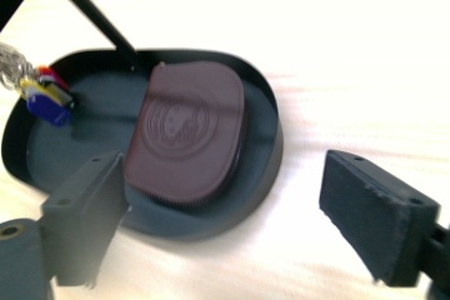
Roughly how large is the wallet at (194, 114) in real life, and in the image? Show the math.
Real size ≈ 10.6 cm
Edges: (168, 201), (210, 62)
Apparent size = sqrt((210 - 168)^2 + (201 - 62)^2) = 145 px
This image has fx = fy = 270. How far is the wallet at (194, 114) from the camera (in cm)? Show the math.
Distance = focal length * real size / apparent size = 270 * 10.6 / 145 = 19.7 cm
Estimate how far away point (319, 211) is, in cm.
17.1
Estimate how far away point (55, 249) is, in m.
0.068
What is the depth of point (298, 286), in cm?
15.9
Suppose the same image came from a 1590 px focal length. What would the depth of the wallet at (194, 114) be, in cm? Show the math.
Distance = focal length * real size / apparent size = 1590 * 10.6 / 145 = 116.2 cm
